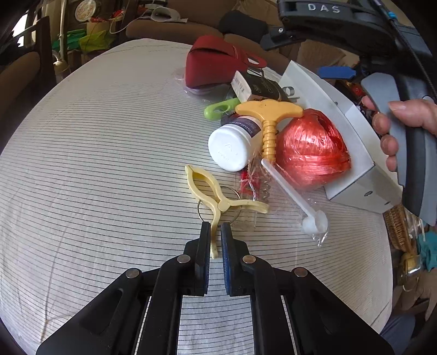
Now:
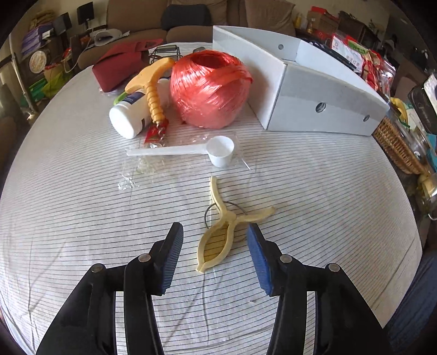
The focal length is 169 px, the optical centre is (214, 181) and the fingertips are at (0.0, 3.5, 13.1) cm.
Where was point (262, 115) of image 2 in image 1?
[330, 186]
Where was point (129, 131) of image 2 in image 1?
[233, 164]
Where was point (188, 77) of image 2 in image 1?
[319, 146]
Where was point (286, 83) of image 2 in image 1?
[365, 177]
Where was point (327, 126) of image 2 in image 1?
[361, 204]
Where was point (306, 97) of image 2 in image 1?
[367, 187]
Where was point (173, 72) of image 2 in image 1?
[301, 126]
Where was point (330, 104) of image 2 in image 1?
[375, 192]
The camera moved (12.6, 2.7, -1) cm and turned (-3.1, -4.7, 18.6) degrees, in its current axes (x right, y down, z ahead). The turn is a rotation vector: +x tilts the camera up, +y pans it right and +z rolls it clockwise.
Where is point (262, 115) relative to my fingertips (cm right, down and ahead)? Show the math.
Same point in image 1: (330, 186)
Lens distortion: too large to triangulate
Estimated depth ~ 21.5 cm
Right of the camera ~ 6.6 cm
Down from the camera ~ -9.2 cm
Offset = (right, down, depth) - fingertips = (6.6, -9.2, 21.5) - (0.0, 3.5, 13.1) = (6.6, -12.7, 8.4) cm
Between the fingers? no
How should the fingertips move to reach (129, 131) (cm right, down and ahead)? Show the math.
Same point in image 1: (233, 164)
Lens distortion: too large to triangulate
Estimated depth ~ 17.4 cm
Right of the camera ~ -10.1 cm
Down from the camera ~ -5.9 cm
Offset = (right, down, depth) - fingertips = (-10.1, -5.9, 17.4) - (0.0, 3.5, 13.1) = (-10.1, -9.4, 4.3) cm
Between the fingers? no
